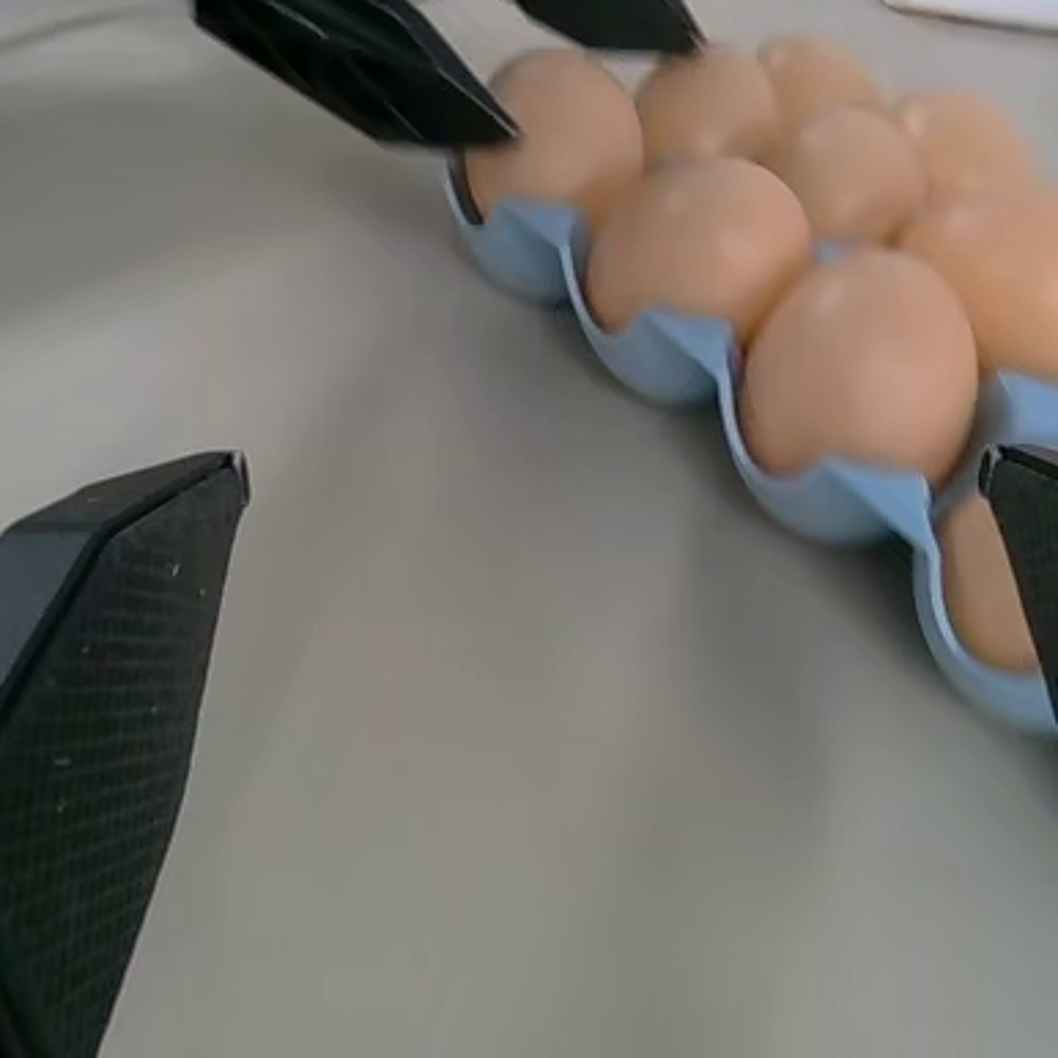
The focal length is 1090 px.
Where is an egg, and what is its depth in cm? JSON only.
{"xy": [864, 357], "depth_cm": 18.9}
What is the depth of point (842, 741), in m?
0.18
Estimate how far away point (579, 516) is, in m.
0.21
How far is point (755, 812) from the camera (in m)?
0.16
